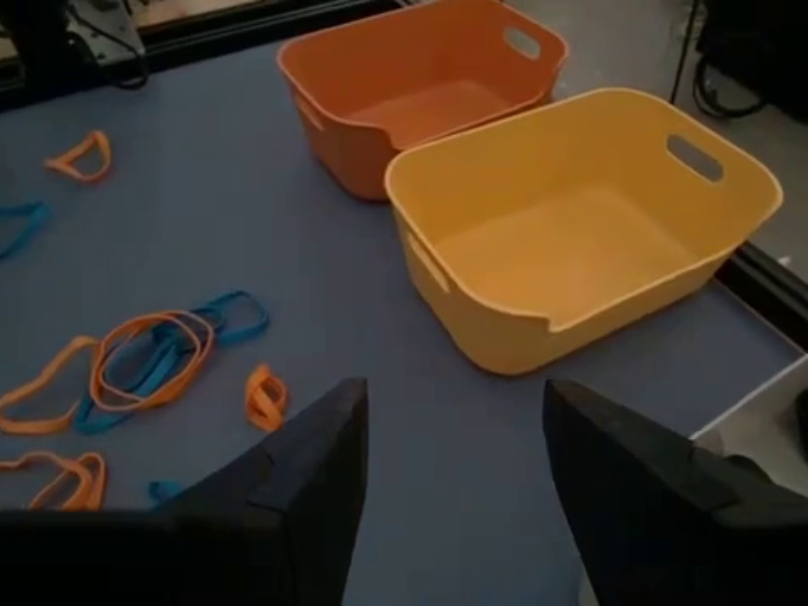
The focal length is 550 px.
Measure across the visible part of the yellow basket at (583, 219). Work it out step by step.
Physical span ~ 15.2 cm
Edges: (535, 109), (639, 319)
Apparent span = sqrt((639 - 535)**2 + (319 - 109)**2) = 234 px
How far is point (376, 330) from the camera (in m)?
0.344
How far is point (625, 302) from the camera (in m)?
0.295
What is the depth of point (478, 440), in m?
0.296
